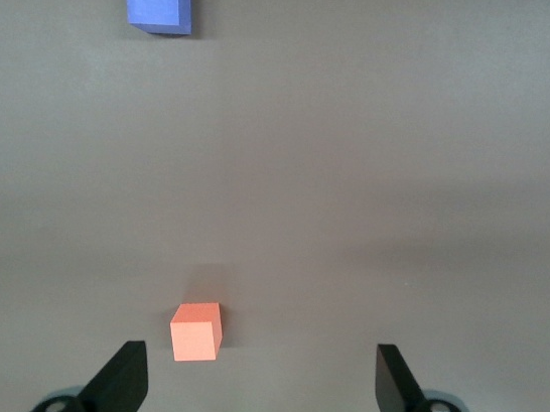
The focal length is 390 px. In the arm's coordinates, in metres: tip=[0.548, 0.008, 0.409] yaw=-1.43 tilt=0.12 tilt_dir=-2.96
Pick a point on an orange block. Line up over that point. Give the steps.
Orange block: pixel (194, 325)
Where the gripper would land: (278, 184)
Offset right in the image ~ -0.123 m
Offset up in the image ~ -0.195 m
Image right, in the arm's axes = (cos(yaw), sin(yaw)) = (cos(-1.43), sin(-1.43)) = (0.140, -0.990)
Image up, in the arm's axes = (-sin(yaw), cos(yaw)) = (0.990, 0.140)
Move = offset right * image right + offset up * image up = -0.123 * (0.140, -0.990) + (-0.195) * (0.990, 0.140) = (-0.210, 0.094) m
Target = tip + move = (0.548, 0.008) + (-0.210, 0.094) = (0.338, 0.102) m
Distance to move = sqrt((-0.210)**2 + 0.094**2) = 0.230 m
Lined up to begin with (within 0.02 m)? 0.230 >= 0.02, so no
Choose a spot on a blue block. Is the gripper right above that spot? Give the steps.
Blue block: pixel (159, 6)
Where the gripper would land: (278, 184)
Offset right in the image ~ -0.133 m
Offset up in the image ~ 0.221 m
Image right, in the arm's axes = (cos(yaw), sin(yaw)) = (cos(-1.43), sin(-1.43)) = (0.140, -0.990)
Image up, in the arm's axes = (-sin(yaw), cos(yaw)) = (0.990, 0.140)
Move = offset right * image right + offset up * image up = -0.133 * (0.140, -0.990) + 0.221 * (0.990, 0.140) = (0.200, 0.163) m
Target = tip + move = (0.548, 0.008) + (0.200, 0.163) = (0.748, 0.171) m
Distance to move = sqrt(0.200**2 + 0.163**2) = 0.258 m
Lined up (within 0.02 m)? 0.258 >= 0.02, so no
